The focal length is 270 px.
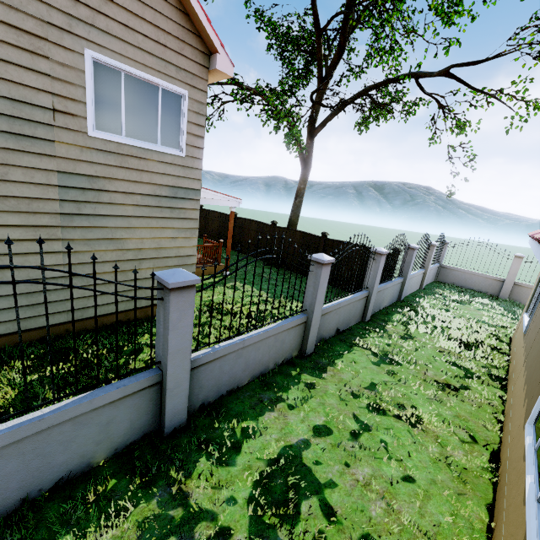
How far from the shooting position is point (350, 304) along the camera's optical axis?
7699mm

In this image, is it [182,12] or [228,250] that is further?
[228,250]

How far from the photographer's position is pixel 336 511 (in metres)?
3.18

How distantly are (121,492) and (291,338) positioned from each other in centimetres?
366

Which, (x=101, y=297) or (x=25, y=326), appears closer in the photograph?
(x=25, y=326)

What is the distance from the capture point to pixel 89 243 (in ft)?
18.2

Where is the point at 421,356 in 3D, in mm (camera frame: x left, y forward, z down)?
(-3927, 7000, 2242)

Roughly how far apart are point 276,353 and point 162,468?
109 inches

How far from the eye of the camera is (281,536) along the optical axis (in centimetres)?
288

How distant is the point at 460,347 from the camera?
7785 mm

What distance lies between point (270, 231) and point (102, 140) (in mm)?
9393

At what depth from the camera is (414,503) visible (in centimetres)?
340

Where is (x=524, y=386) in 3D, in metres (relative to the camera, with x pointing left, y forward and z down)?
(-4.22, 4.48, 1.93)

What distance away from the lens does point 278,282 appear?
11.4 m

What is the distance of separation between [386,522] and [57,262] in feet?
21.8

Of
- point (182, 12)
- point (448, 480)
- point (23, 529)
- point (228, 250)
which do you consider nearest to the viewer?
point (23, 529)

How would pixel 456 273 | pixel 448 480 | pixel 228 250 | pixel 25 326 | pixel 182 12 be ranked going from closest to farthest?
pixel 448 480 → pixel 25 326 → pixel 182 12 → pixel 228 250 → pixel 456 273

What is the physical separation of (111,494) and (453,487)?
4.35 metres

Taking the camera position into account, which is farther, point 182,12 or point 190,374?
point 182,12

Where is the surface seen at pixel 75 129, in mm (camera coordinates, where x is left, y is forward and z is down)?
(3528, 4898, -2549)

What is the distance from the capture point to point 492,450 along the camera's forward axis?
14.1ft

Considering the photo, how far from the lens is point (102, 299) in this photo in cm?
605

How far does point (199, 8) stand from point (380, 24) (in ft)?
20.9
